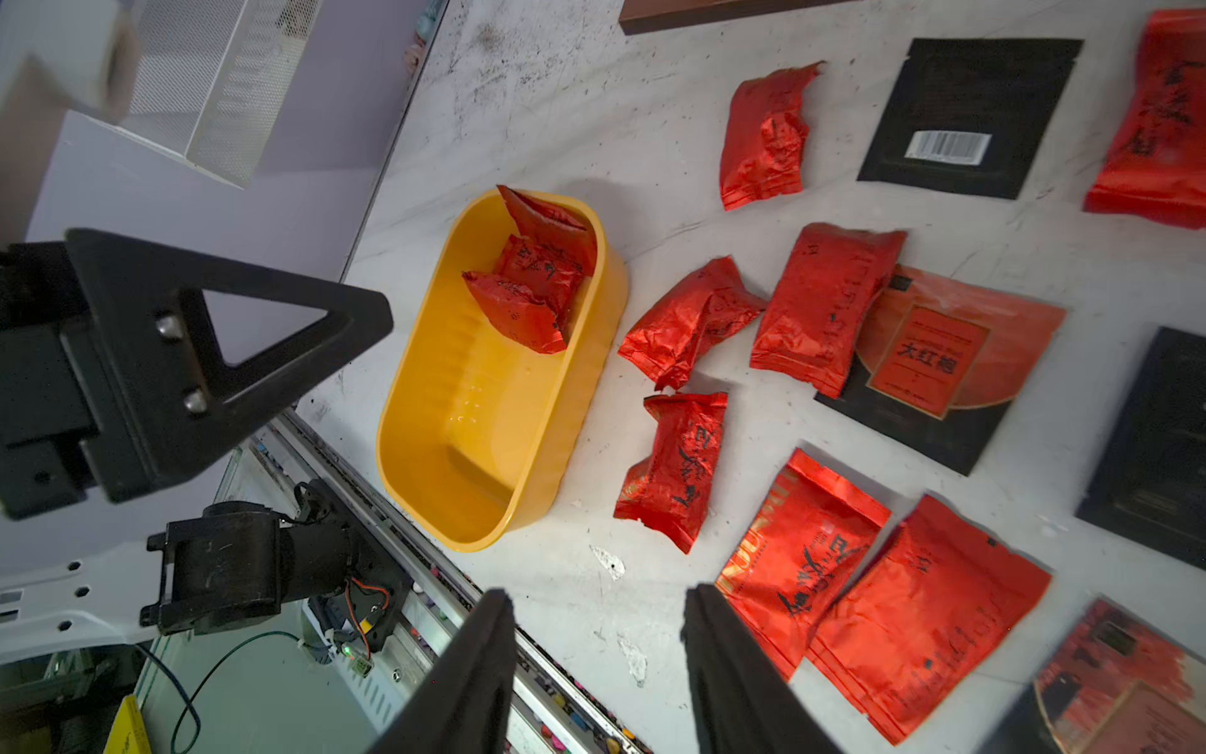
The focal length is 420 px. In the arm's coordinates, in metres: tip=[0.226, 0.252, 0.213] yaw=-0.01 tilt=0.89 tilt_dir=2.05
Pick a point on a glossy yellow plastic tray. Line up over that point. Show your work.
Glossy yellow plastic tray: at (487, 404)
Where the gripper would land: (754, 546)
Error right in the image: about -0.225 m
Error up in the image: about 0.102 m
Image right, in the arm's axes = (cos(yaw), sin(yaw)) = (cos(-0.01), sin(-0.01)) = (1.000, -0.010)
Image up, in the arm's axes = (-sin(yaw), cos(yaw)) = (0.010, 1.000)
Move = error right * image right + error up * image up = -0.225 * (1.000, -0.010) + 0.102 * (0.010, 1.000) = (-0.224, 0.104) m
New position = tip + move = (0.226, 0.252) + (-0.224, 0.104) = (0.002, 0.356) m
Distance to move = sqrt((-0.224)^2 + 0.104^2) = 0.247 m
Lined up before moving (within 0.02 m)? 0.247 >= 0.02, so no
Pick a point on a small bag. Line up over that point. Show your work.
Small bag: at (814, 529)
Where the gripper would land: (754, 546)
Error right in the image: about 0.033 m
Error up in the image: about 0.009 m
Image right, in the arm's axes = (cos(yaw), sin(yaw)) = (cos(-0.01), sin(-0.01)) = (1.000, -0.010)
Image up, in the arm's axes = (-sin(yaw), cos(yaw)) = (0.010, 1.000)
Move = error right * image right + error up * image up = 0.033 * (1.000, -0.010) + 0.009 * (0.010, 1.000) = (0.033, 0.009) m
New position = tip + move = (0.226, 0.252) + (0.033, 0.009) = (0.259, 0.261) m
Distance to move = sqrt(0.033^2 + 0.009^2) = 0.034 m
Lined up before moving (within 0.02 m)? 0.034 >= 0.02, so no
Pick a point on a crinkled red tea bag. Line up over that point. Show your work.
Crinkled red tea bag: at (710, 305)
Where the gripper would land: (754, 546)
Error right in the image: about -0.009 m
Error up in the image: about 0.134 m
Image right, in the arm's axes = (cos(yaw), sin(yaw)) = (cos(-0.01), sin(-0.01)) = (1.000, -0.010)
Image up, in the arm's axes = (-sin(yaw), cos(yaw)) = (0.010, 1.000)
Move = error right * image right + error up * image up = -0.009 * (1.000, -0.010) + 0.134 * (0.010, 1.000) = (-0.008, 0.134) m
New position = tip + move = (0.226, 0.252) + (-0.008, 0.134) = (0.218, 0.386) m
Distance to move = sqrt((-0.008)^2 + 0.134^2) = 0.134 m
Lined up before moving (within 0.02 m)? 0.134 >= 0.02, so no
